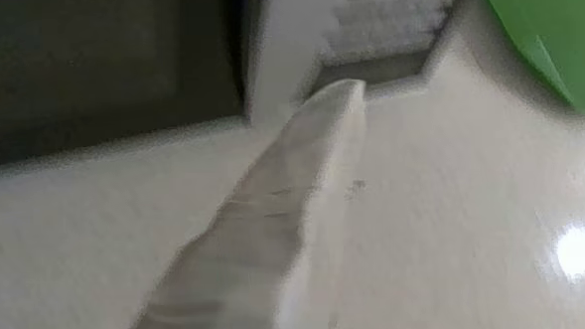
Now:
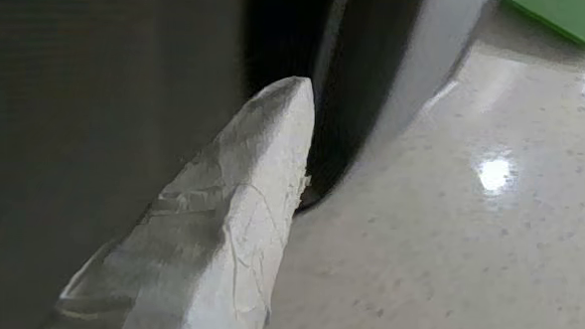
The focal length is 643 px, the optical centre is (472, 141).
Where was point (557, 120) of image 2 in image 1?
[511, 153]
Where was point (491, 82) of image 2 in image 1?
[469, 104]
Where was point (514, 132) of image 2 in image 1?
[467, 146]
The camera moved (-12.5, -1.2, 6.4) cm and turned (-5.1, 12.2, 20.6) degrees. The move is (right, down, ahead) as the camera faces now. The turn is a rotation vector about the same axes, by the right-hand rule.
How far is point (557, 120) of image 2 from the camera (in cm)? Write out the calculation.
In image 1: (511, 153)
Lens distortion: small
Without the rotation = (511, 153) rotated by (5.1, -12.2, -20.6) degrees = (368, 107)
Shift in x = 368 - 557 = -189 px
Pixels from centre = 368 - 472 = -104 px
Depth = (focal length * move right - pixels from centre * move ahead) / shift = (643 * (-12.5) - (-104) * 6.4) / (-189) = (-8037.5 - (-665.6)) / (-189) = -7371.9 / (-189) = 39.0 cm
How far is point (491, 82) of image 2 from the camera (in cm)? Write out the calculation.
In image 1: (469, 104)
Lens distortion: small
Without the rotation = (469, 104) rotated by (5.1, -12.2, -20.6) degrees = (308, 74)
Shift in x = 308 - 491 = -183 px
Pixels from centre = 308 - 472 = -164 px
Depth = (focal length * move right - pixels from centre * move ahead) / shift = (643 * (-12.5) - (-164) * 6.4) / (-183) = (-8037.5 - (-1049.6)) / (-183) = -6987.9 / (-183) = 38.2 cm
